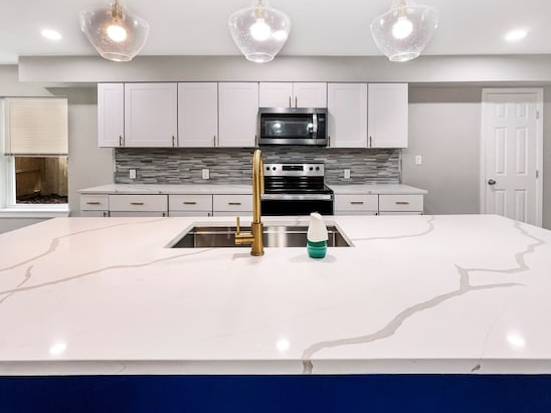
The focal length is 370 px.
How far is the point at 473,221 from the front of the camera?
1.81m

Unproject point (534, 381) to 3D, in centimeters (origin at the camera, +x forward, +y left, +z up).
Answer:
(69, -47, -31)

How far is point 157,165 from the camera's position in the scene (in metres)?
4.22

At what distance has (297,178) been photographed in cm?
413

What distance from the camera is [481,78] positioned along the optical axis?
12.8 ft

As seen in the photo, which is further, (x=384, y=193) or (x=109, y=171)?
(x=109, y=171)

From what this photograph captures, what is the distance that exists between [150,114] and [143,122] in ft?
0.37

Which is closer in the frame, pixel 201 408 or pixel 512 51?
pixel 201 408

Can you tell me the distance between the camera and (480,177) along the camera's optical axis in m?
4.37

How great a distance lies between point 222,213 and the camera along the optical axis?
3.60 m

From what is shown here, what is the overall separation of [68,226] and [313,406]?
57.2 inches

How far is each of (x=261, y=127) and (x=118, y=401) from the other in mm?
3268

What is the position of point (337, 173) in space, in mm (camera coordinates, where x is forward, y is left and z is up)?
(4239, -707, 382)

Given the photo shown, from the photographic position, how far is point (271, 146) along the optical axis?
4.07 meters

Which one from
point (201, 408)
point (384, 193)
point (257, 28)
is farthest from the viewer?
point (384, 193)

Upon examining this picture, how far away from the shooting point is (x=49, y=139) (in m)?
4.37

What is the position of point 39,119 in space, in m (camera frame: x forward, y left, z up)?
(4.37, 2.86, 1.06)

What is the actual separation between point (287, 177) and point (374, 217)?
224cm

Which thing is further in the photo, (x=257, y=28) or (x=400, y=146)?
(x=400, y=146)

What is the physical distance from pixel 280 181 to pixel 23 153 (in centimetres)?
316

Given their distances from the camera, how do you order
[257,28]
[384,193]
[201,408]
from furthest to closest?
[384,193] → [257,28] → [201,408]

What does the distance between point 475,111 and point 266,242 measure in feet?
12.0

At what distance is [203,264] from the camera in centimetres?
112
